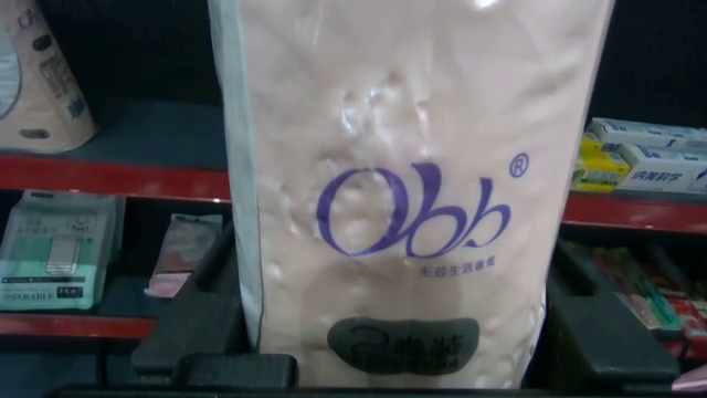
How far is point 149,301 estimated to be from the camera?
2.466 ft

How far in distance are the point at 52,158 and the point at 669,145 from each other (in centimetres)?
82.0

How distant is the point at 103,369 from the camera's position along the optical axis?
96.3 cm

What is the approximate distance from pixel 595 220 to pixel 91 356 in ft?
3.993

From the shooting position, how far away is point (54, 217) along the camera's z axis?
73.2 cm

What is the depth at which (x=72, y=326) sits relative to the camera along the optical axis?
71.5 cm

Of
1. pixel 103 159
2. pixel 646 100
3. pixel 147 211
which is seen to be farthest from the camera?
pixel 147 211

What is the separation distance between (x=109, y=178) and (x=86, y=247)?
1.378 ft

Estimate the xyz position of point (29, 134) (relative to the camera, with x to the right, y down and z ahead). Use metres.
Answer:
(-0.360, -0.074, 0.400)

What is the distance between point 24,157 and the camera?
405mm

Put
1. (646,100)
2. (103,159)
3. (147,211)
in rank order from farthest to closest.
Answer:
(147,211) > (646,100) > (103,159)

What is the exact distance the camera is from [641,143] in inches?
20.86

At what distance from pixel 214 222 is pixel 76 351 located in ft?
1.850

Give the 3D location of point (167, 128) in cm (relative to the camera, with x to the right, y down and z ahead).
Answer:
(-24.3, -9.4, 47.2)

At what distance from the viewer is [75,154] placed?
0.418 m

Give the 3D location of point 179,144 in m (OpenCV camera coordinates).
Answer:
(-0.218, -0.071, 0.453)

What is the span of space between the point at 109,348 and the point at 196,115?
2.861 feet

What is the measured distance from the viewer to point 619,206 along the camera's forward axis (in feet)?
1.650

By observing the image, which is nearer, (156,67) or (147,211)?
(156,67)

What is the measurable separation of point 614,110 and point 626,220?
0.189 meters

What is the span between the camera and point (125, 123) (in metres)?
0.472

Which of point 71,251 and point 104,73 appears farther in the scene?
point 71,251

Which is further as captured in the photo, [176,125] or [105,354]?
[105,354]
